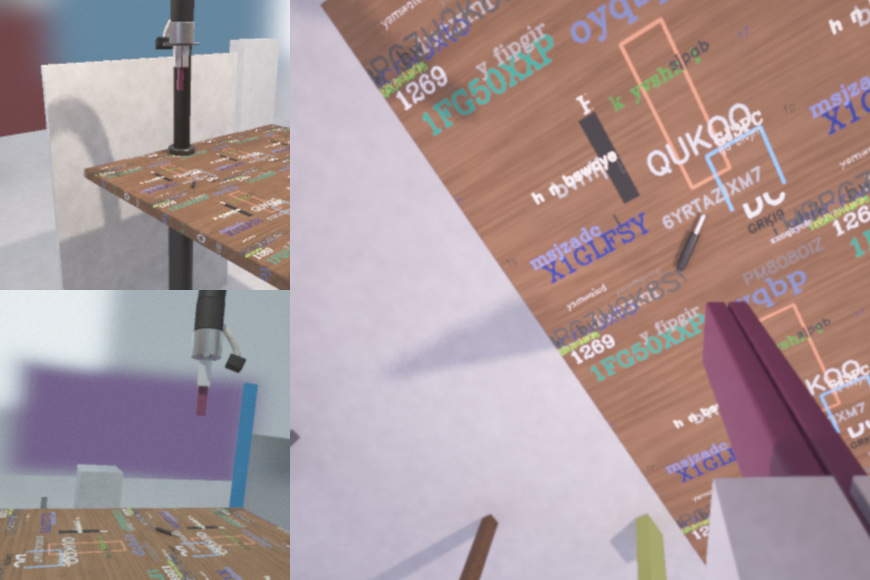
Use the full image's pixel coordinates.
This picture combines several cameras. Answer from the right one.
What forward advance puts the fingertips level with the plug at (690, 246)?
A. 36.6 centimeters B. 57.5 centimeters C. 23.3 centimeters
C
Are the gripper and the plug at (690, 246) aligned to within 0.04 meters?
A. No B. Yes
A
